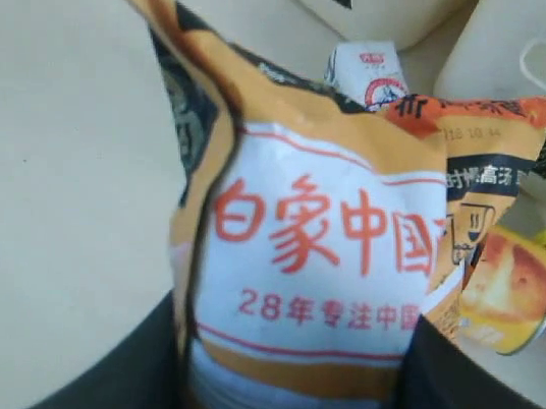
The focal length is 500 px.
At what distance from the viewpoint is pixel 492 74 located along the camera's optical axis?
323 millimetres

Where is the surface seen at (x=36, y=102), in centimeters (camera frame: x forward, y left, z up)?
(36.1, 16.7, 7.2)

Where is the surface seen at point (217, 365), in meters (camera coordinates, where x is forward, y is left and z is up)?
(0.083, 0.009, -0.026)

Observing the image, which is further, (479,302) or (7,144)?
(7,144)

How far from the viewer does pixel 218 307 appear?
0.080 metres

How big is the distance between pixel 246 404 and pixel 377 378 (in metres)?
0.023

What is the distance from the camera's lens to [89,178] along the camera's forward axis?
1.110ft

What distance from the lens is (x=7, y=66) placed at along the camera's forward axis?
371mm

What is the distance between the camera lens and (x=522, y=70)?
30.4cm

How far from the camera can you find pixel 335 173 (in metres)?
0.082

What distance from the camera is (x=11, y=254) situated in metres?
0.310

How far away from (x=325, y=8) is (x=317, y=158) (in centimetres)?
36.7

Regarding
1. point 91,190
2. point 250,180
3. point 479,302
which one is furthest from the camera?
point 91,190

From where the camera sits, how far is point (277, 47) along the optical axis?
0.411 meters

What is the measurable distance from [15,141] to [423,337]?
32.8cm

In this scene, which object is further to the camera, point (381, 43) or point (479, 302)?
point (381, 43)

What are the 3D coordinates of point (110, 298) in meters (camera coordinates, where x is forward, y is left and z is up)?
(0.305, 0.096, -0.056)

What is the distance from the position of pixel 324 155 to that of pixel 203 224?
0.074 feet

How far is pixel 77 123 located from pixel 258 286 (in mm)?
315

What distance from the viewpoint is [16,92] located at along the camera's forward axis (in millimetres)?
362

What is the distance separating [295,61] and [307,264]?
0.350m

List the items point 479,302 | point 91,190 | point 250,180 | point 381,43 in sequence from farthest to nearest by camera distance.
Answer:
point 381,43, point 91,190, point 479,302, point 250,180

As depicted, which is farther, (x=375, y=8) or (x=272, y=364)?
(x=375, y=8)
